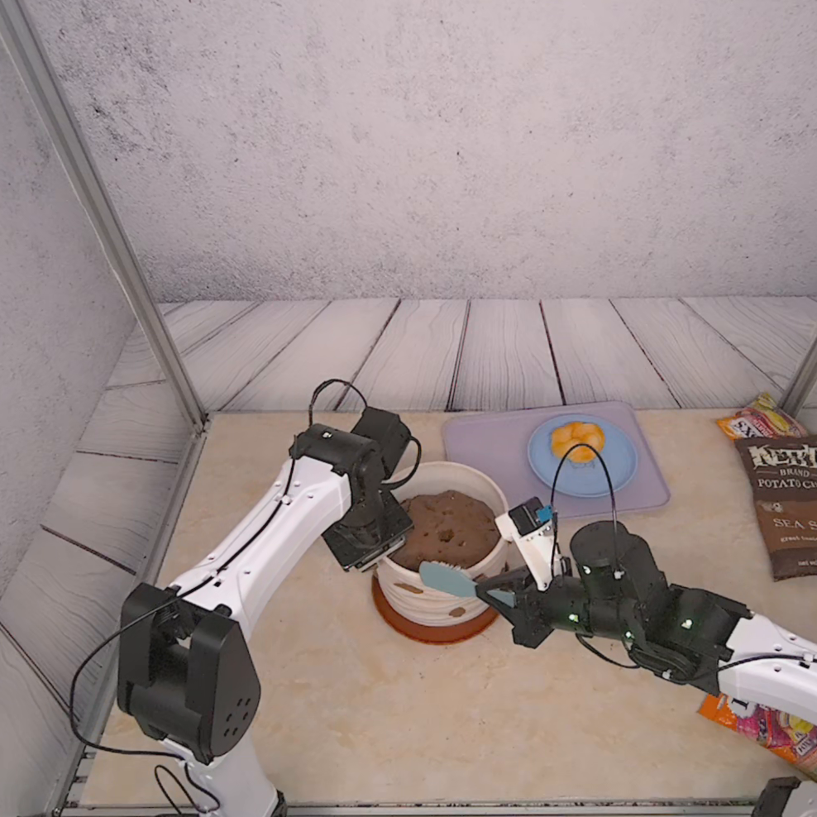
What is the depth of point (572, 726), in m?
0.849
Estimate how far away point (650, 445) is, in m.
1.178
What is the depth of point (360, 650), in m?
0.926
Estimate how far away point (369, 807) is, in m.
0.812
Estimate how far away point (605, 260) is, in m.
1.026
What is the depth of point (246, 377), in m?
1.206
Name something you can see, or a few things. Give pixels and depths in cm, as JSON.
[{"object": "orange snack packet", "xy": [762, 419], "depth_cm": 117.3}, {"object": "brown Kettle chips bag", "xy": [809, 530], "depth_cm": 102.8}]
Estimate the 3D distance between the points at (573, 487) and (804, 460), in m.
0.409
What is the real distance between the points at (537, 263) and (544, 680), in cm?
65.1
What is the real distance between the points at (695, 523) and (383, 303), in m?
0.657
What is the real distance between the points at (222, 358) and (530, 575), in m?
0.793
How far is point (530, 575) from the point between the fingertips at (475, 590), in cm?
10.1
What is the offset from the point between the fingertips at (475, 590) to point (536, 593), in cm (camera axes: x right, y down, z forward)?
6.1, -1.4, -8.4
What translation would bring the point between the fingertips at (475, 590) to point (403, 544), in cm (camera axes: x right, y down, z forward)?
-8.8, -4.8, 4.4
